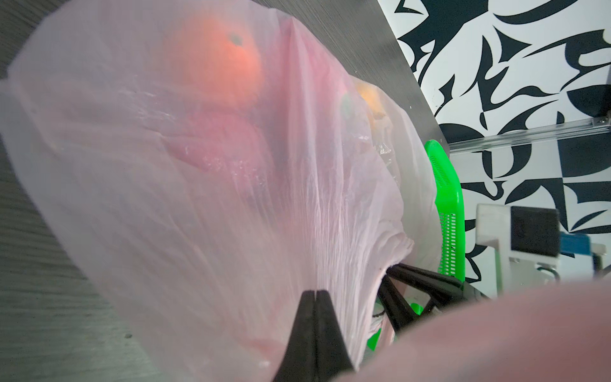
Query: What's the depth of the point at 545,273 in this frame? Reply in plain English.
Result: Measured from the camera, the point at 545,273 is 15.0 cm away.
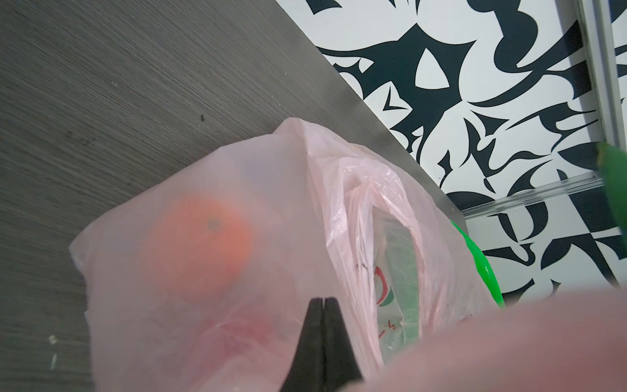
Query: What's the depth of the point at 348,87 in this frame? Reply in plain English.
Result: Measured from the camera, the point at 348,87 is 53.1 cm away.
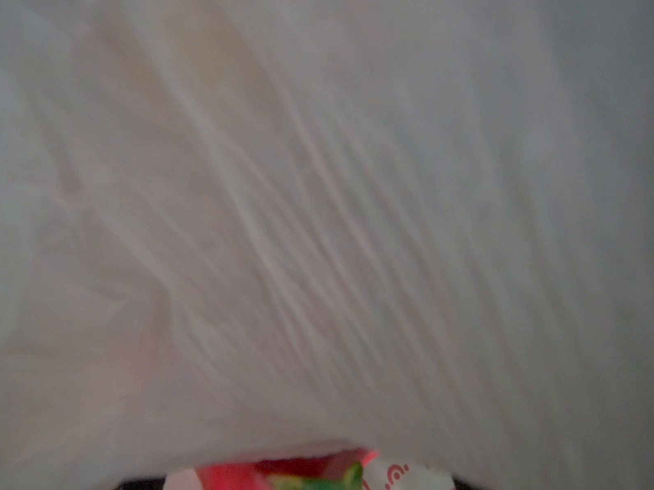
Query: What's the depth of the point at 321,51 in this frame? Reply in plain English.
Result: Measured from the camera, the point at 321,51 is 15.5 cm away.
